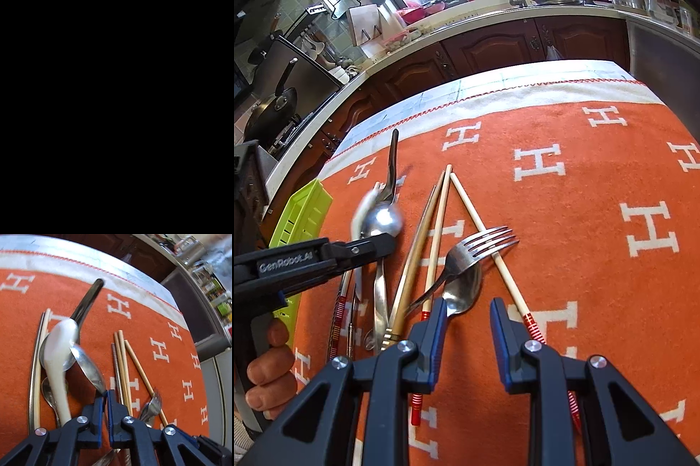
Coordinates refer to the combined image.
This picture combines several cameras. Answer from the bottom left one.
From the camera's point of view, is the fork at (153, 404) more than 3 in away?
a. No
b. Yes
b.

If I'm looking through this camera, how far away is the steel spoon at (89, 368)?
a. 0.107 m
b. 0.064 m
a.

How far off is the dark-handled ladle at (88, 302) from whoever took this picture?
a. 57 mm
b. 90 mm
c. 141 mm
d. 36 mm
c.

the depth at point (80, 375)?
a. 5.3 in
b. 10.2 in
a.

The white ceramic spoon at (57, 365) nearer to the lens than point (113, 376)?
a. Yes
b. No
a.

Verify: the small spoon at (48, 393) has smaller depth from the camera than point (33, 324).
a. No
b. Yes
b.

